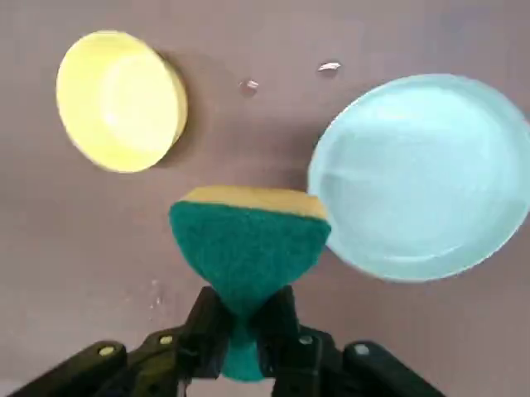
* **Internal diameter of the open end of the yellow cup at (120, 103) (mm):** 111
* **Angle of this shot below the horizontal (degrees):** 68
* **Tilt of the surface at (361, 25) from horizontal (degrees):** 0
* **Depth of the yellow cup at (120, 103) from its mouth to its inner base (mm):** 40
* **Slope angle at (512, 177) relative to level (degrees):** 29
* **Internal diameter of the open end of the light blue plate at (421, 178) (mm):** 174
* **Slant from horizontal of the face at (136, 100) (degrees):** 0
